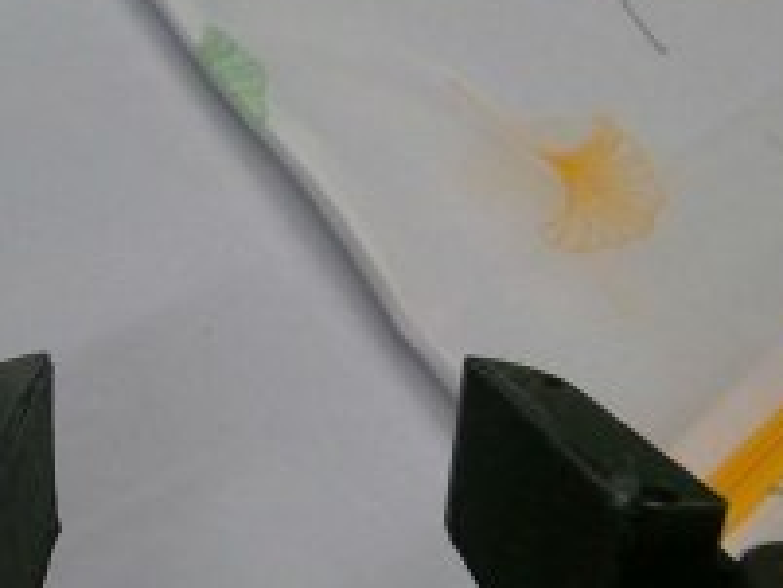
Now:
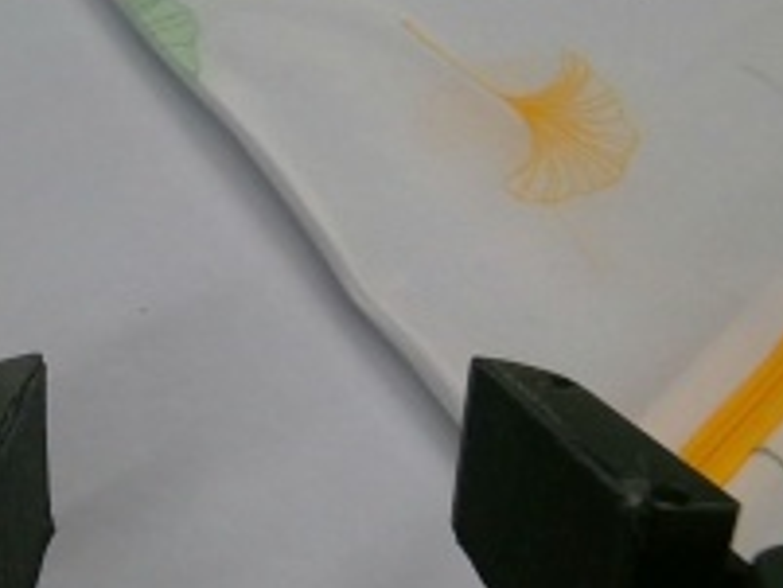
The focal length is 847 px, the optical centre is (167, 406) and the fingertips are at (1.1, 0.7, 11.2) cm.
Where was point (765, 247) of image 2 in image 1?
out of view
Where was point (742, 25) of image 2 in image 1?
[763, 98]
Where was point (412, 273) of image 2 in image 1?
[456, 310]
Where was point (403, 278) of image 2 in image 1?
[447, 314]
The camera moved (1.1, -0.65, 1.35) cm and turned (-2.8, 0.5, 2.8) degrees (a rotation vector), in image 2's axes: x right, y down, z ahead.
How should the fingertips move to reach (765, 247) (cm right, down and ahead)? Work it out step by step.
Match in image 1: out of view, so can't triangulate
Depth ≈ 20.5 cm
Right of the camera ≈ 14.7 cm
Down from the camera ≈ -3.9 cm
From the fingertips = (right, down, depth) − fingertips = (14.7, -3.9, 20.5) − (1.1, 0.7, 11.2) = (13.6, -4.6, 9.3) cm
Is that point where the fingertips would close? no
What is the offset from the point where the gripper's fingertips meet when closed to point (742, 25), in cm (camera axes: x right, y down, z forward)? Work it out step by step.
Match in image 1: (763, 98)
Lens distortion: small
With the camera's turn undone = (763, 98) rotated by (2.8, -0.5, -2.8) degrees = (747, 23)
Disparity in x = 747 − 742 = 5 px, too small to triangulate
Depth ≈ 23.1 cm
Right of the camera ≈ 15.9 cm
Down from the camera ≈ -10.6 cm
From the fingertips = (right, down, depth) − fingertips = (15.9, -10.6, 23.1) − (1.1, 0.7, 11.2) = (14.8, -11.3, 11.9) cm
Is that point where the fingertips would close? no
